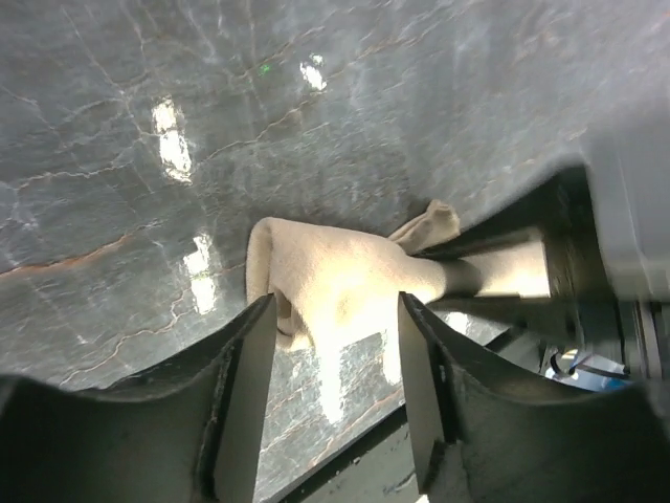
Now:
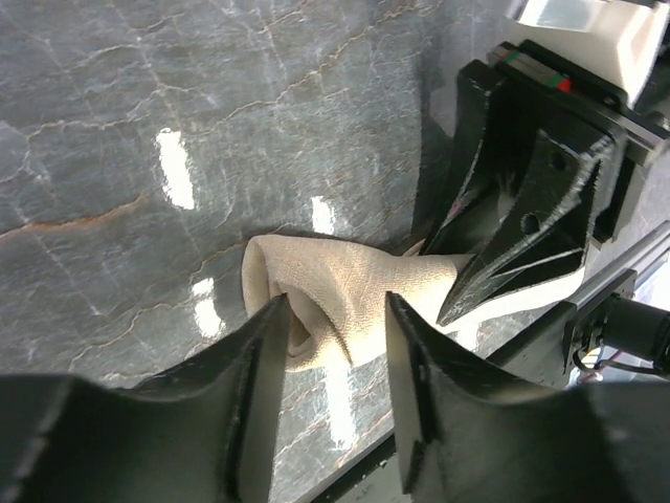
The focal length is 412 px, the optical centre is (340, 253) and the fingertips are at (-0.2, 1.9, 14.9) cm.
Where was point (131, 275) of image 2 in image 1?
[115, 306]
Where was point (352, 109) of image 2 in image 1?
[331, 142]
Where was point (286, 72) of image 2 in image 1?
[266, 112]
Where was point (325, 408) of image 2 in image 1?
[300, 414]
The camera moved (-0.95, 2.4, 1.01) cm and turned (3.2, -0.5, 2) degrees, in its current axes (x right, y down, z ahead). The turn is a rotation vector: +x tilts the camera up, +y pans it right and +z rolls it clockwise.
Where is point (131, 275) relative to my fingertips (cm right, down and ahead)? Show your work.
Same point in image 1: (115, 306)
Lens distortion: small
Corrected for the turn = (115, 306) rotated by (-3.2, 0.5, -2) degrees = (120, 337)
Disparity in y = 337 - 275 = 62 px
Pixels from centre = 337 - 253 = 84 px
Depth = (focal length * move down - pixels from centre * move ahead) / disparity = (412 * 2.4 - 84 * 1.01) / 62 = (988.8 - 84.84) / 62 = 903.96 / 62 = 14.6 cm
Right of the camera = (x - centre x) * depth / focal length = (131 - 340) * 14.6 / 412 = -7.4 cm
Down from the camera = (y - centre y) * depth / focal length = (275 - 253) * 14.6 / 412 = 0.8 cm
Offset = (right, down, depth) - fingertips = (-7.4, 0.8, 14.6) - (-0.2, 1.9, 14.9) = (-7.2, -1.1, -0.3) cm
Between the fingers? no
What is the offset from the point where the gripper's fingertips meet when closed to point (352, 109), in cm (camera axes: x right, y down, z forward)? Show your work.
Same point in image 1: (331, 142)
Lens distortion: small
Corrected for the turn = (331, 142) rotated by (-3.2, 0.5, -2) degrees = (331, 167)
Disparity in y = 167 - 109 = 58 px
Pixels from centre = 167 - 253 = -86 px
Depth = (focal length * move down - pixels from centre * move ahead) / disparity = (412 * 2.4 - (-86) * 1.01) / 58 = (988.8 - (-86.86)) / 58 = 1075.66 / 58 = 18.5 cm
Right of the camera = (x - centre x) * depth / focal length = (352 - 340) * 18.5 / 412 = 0.5 cm
Down from the camera = (y - centre y) * depth / focal length = (109 - 253) * 18.5 / 412 = -6.5 cm
Offset = (right, down, depth) - fingertips = (0.5, -6.5, 18.5) - (-0.2, 1.9, 14.9) = (0.7, -8.4, 3.6) cm
Between the fingers? no
